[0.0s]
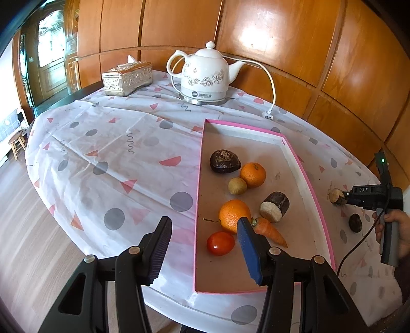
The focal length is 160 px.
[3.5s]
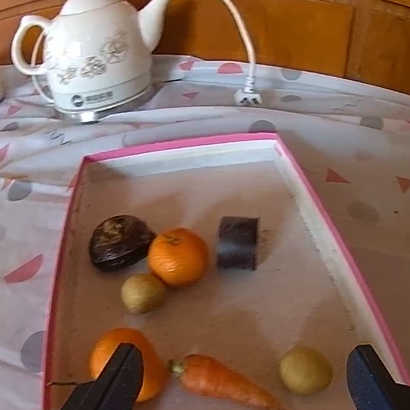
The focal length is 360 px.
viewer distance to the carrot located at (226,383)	7.0 inches
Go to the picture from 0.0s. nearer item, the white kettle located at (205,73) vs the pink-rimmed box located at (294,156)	the pink-rimmed box
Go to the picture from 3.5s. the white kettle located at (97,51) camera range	14.0 inches
